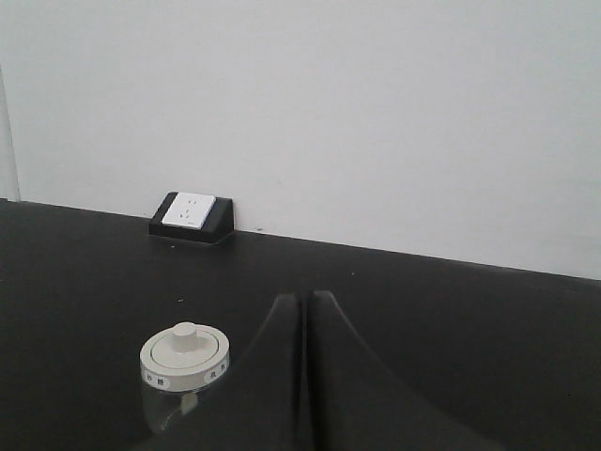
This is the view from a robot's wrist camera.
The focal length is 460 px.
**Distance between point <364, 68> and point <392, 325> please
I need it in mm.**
438

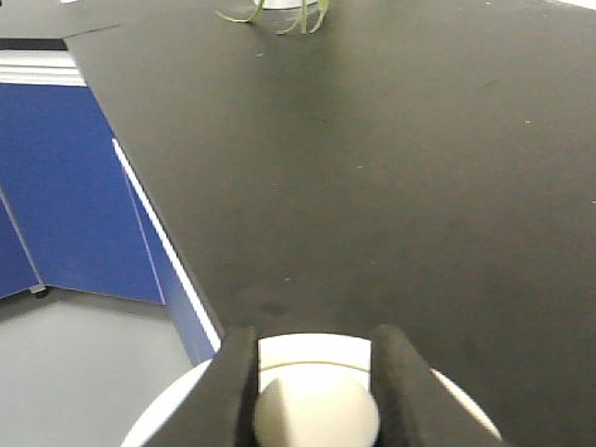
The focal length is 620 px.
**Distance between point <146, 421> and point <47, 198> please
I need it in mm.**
1354

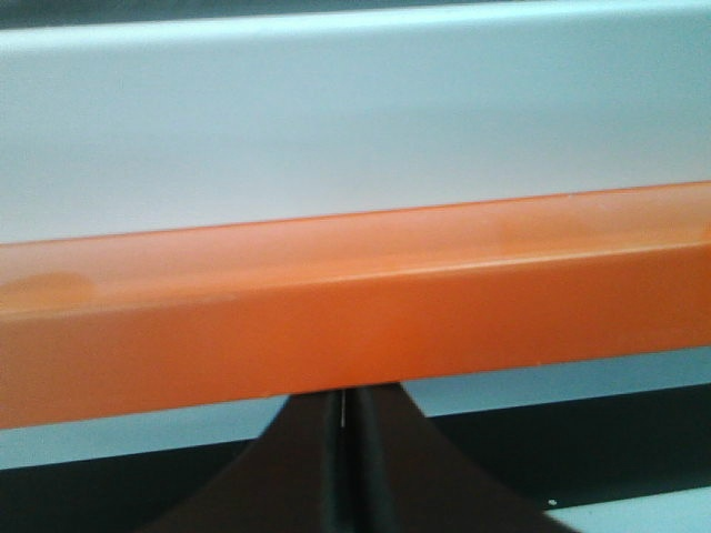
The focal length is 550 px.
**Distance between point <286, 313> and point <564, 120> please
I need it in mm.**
69

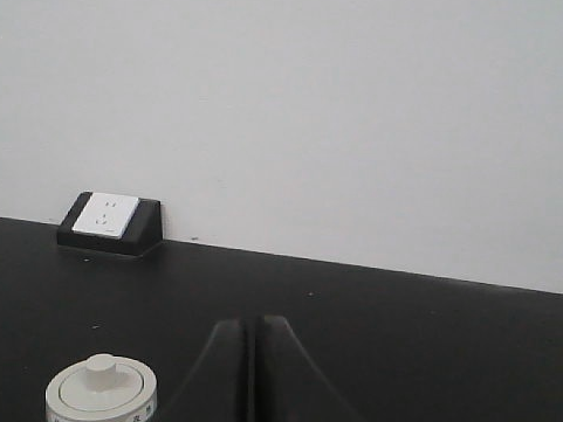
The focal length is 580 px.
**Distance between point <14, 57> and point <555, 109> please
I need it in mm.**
821

